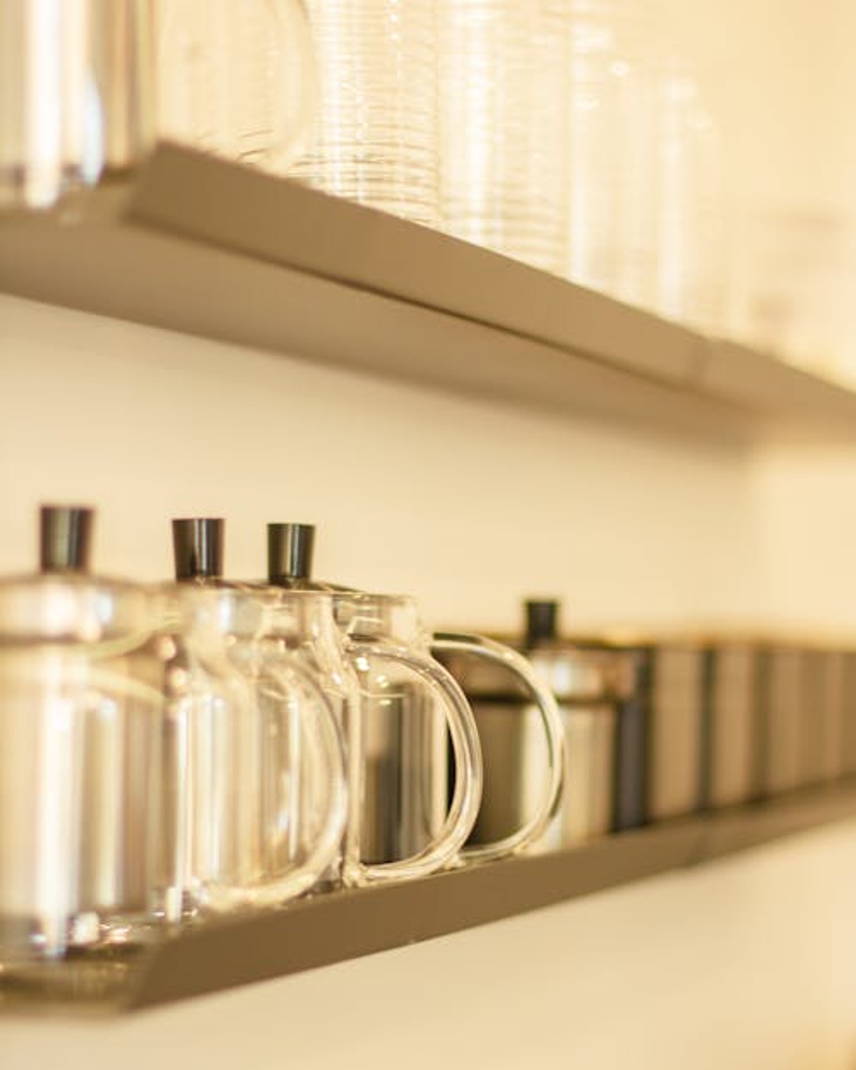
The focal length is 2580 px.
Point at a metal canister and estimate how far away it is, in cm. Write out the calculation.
Pixel: (675, 730)
Opposite edges: (670, 817), (678, 642)
Span in the image = √((678 - 670)² + (817 - 642)²) = 175 px
Physical span ≈ 11.5 cm
Depth = focal length × physical span / span in the image = 2580 × 11.5 / 175 = 169.5 cm
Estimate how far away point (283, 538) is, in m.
1.328
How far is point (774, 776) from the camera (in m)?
1.904
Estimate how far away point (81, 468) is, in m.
1.380
